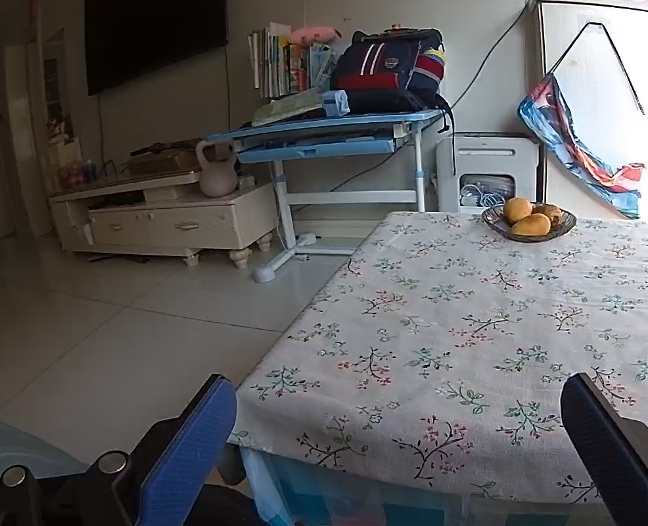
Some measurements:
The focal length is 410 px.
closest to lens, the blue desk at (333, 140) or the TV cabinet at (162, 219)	blue desk
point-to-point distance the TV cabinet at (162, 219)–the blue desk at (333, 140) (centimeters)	95
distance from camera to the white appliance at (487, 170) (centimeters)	128
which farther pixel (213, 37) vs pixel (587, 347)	pixel (213, 37)
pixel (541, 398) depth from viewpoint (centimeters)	26
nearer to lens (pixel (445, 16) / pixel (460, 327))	pixel (460, 327)
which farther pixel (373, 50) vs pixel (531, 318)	pixel (373, 50)
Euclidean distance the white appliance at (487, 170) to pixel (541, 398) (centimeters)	117
